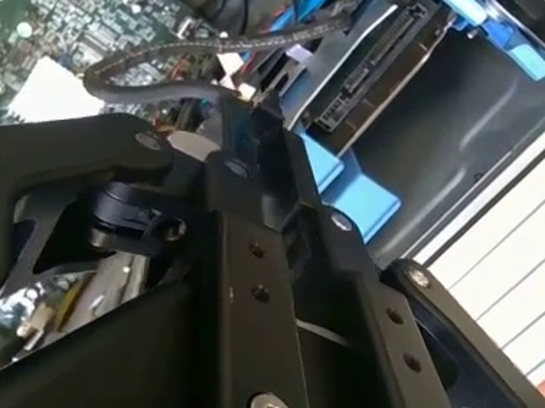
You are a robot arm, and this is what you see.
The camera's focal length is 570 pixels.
depth to point column 202, row 110	304 millimeters
point column 178, row 296 range from camera	88 millimeters
point column 528, row 6 camera distance	191 millimeters
viewer distance to point column 42, row 117	335 millimeters
nearer of point column 377, row 297 and point column 413, row 71	point column 377, row 297
measured depth of point column 427, row 389	83 millimeters
Euclidean point column 528, row 6–point column 202, row 110	167 millimeters
